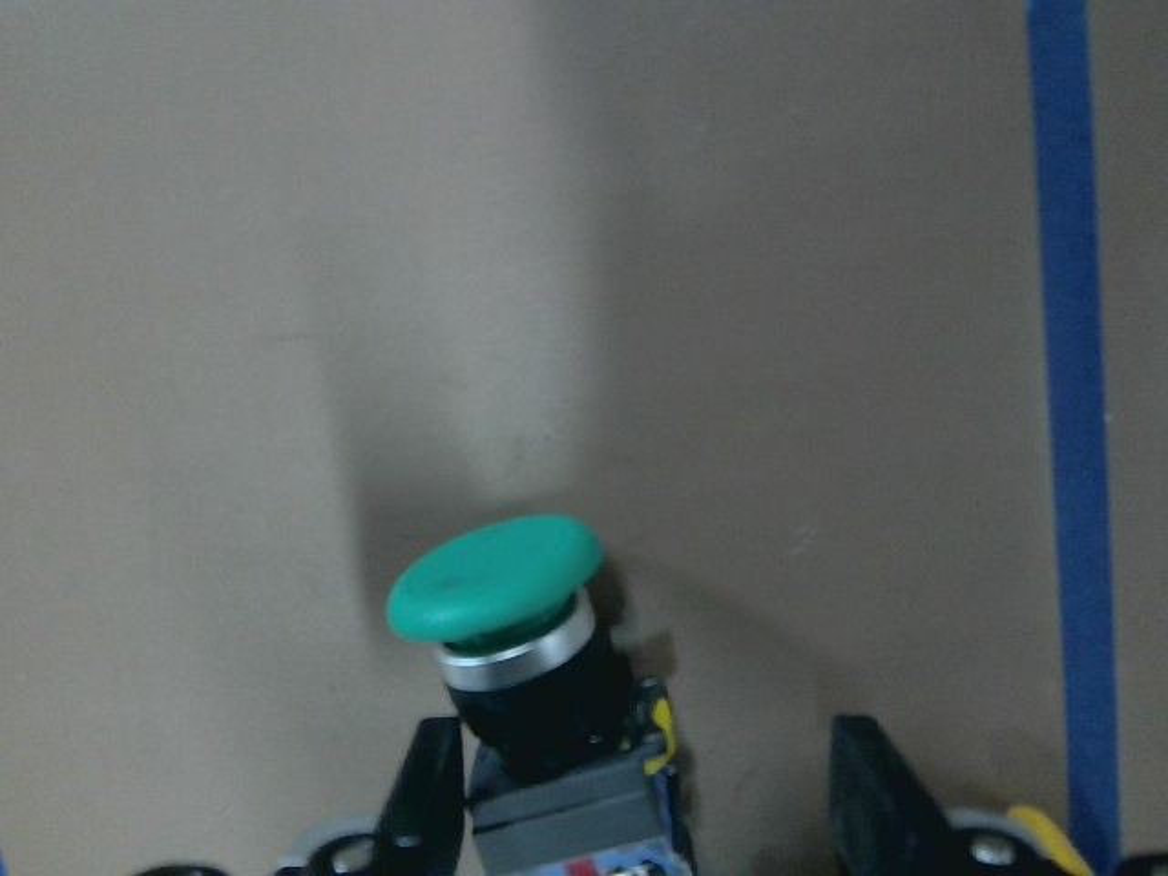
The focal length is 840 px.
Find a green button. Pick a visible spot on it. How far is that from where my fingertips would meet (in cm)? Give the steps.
Where the fingertips would meet: pixel (654, 744), depth ≈ 16.0 cm
Green button: pixel (504, 575), depth ≈ 14.0 cm
Forward = object depth - fingertip depth = 14.0 - 16.0 = -2.0 cm
Right of the fingertips ≈ -2.6 cm
Down from the fingertips ≈ -3.5 cm
Distance = √(forward² + right² + down²) = √((-2.0)² + (-2.6)² + (-3.5)²) = 4.8 cm
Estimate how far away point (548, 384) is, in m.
0.16
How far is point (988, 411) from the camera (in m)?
0.16
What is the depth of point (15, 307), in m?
0.16
